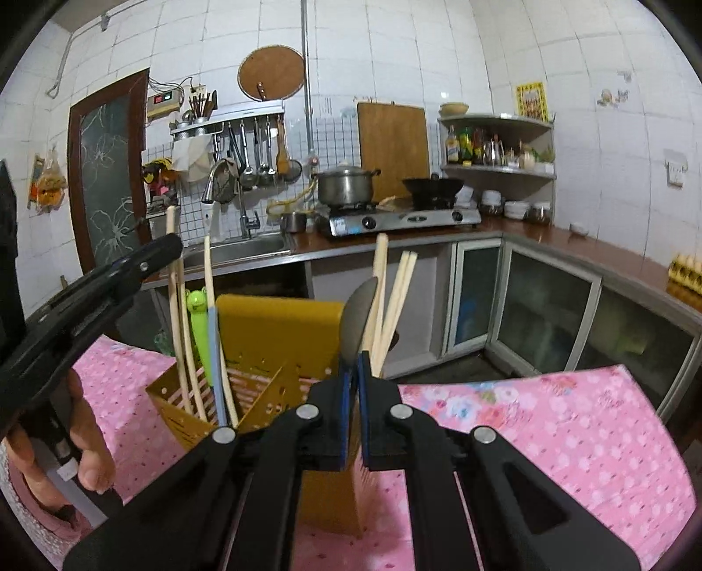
What's the range from the camera to the yellow utensil holder at x=281, y=334, in mm?

approx. 173 millimetres

Find the depth of the pink flowered tablecloth at x=548, y=421. Give it in mm.

approx. 213 millimetres

I'm wondering how far the chopsticks at x=397, y=298 is from the pink flowered tablecloth at x=548, y=421. Give it in mm.

approx. 246 millimetres

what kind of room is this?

a tiled kitchen

distance camera the chopsticks at x=397, y=298
Give it in mm.

approx. 153 millimetres

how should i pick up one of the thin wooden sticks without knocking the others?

pinch it near the top and lift straight up

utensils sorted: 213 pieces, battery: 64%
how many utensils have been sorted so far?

213 pieces

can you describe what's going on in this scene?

a black gripper is reaching over a table with a pink floral cloth, with its jaws around a grey-headed utensil by a yellow holder full of sticks and other utensils. behind it there's a counter with a stove, a big metal pot and a sink, with utensils hanging on a white tiled wall. part of a hand shows on the left.

